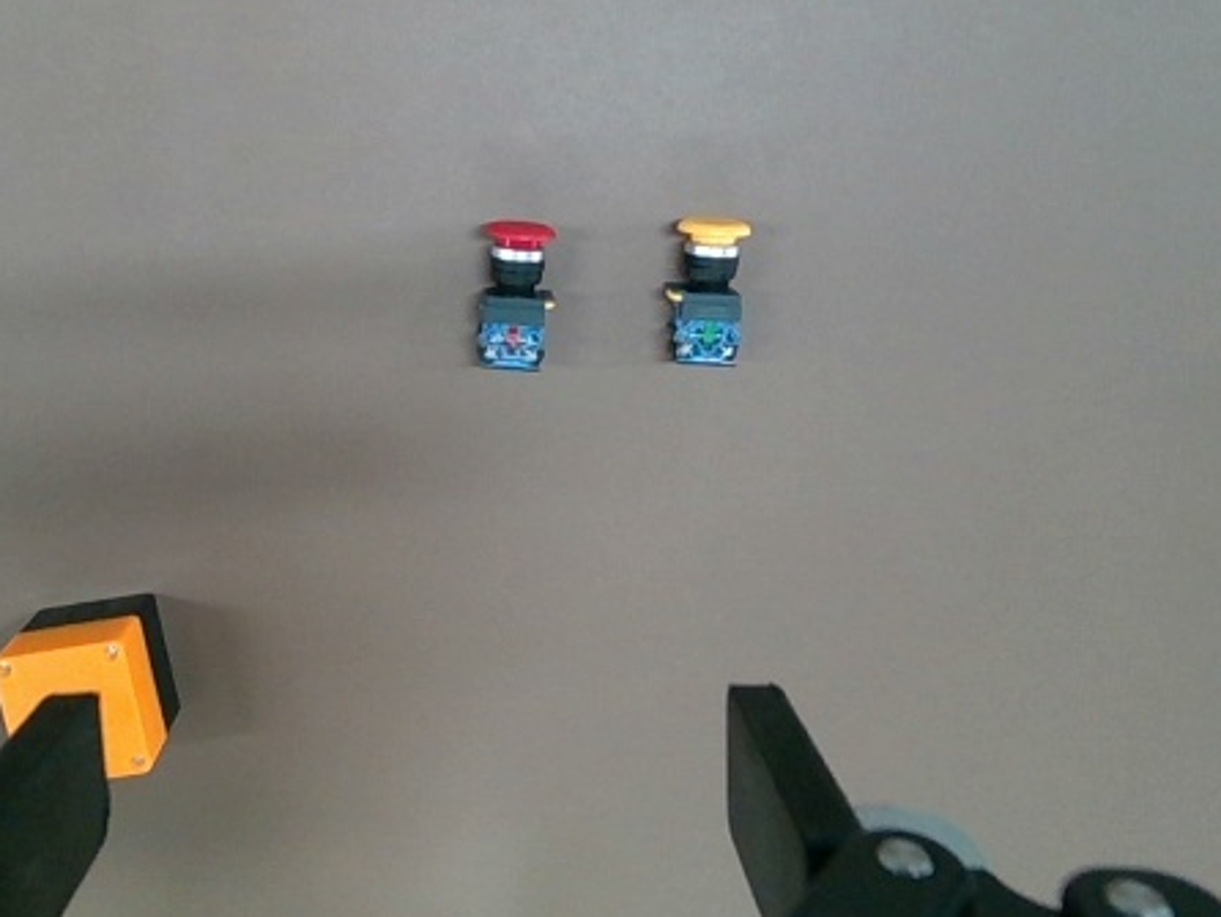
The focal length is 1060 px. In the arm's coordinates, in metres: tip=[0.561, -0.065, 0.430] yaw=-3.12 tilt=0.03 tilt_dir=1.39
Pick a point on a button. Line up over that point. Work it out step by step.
Button: at (516, 296)
Where the gripper would land: (462, 315)
Error right in the image ~ 0.029 m
Error up in the image ~ 0.013 m
Image right, in the arm's axes = (cos(yaw), sin(yaw)) = (cos(-3.12), sin(-3.12)) = (-1.000, -0.022)
Image up, in the arm's axes = (-sin(yaw), cos(yaw)) = (0.022, -1.000)
Move = error right * image right + error up * image up = 0.029 * (-1.000, -0.022) + 0.013 * (0.022, -1.000) = (-0.029, -0.014) m
Target = tip + move = (0.561, -0.065) + (-0.029, -0.014) = (0.532, -0.079) m
Distance to move = sqrt((-0.029)**2 + (-0.014)**2) = 0.032 m
Lined up already (within 0.02 m)? 0.032 >= 0.02, so no
